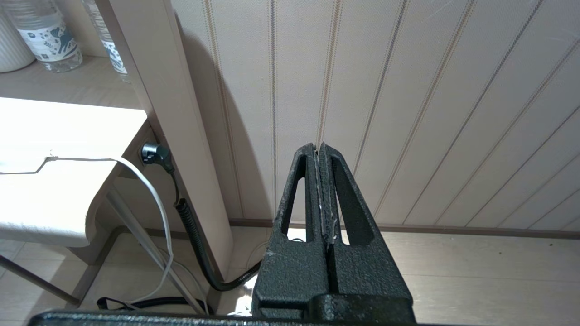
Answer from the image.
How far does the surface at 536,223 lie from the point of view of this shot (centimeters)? 98.6
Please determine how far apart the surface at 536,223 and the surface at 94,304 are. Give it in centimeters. 150.9
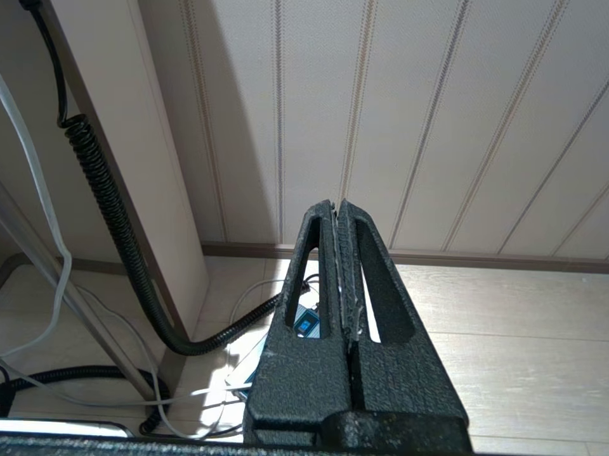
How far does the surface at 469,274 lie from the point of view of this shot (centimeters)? 88.3
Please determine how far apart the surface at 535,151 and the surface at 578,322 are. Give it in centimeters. 38.1
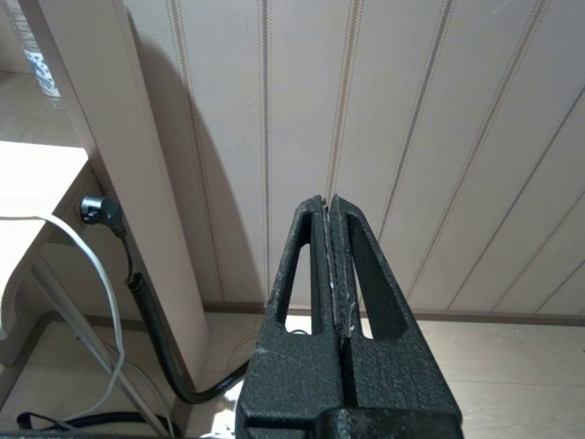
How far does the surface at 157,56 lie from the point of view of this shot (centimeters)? 60.2
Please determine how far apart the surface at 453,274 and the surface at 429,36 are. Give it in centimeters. 56.8
